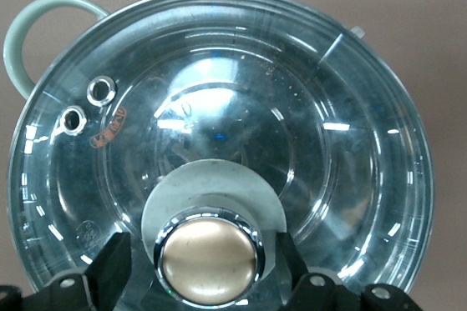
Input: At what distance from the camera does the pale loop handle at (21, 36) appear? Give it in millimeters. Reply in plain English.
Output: The camera is 191 millimeters from the pale loop handle at (21, 36).
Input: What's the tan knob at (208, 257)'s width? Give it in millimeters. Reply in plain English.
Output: Somewhere near 37 millimeters.
